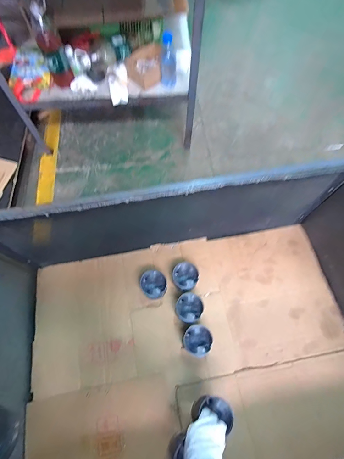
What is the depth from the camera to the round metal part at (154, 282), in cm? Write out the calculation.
Edge pixels: (153, 269), (153, 299)
True size parallel to the image plane ≈ 10.6 cm
Size in the image = 299 - 269 = 30 px
Focal length ≈ 260 px
Depth = focal length · true size / size in the image = 260 · 10.6 / 30 = 91.9 cm
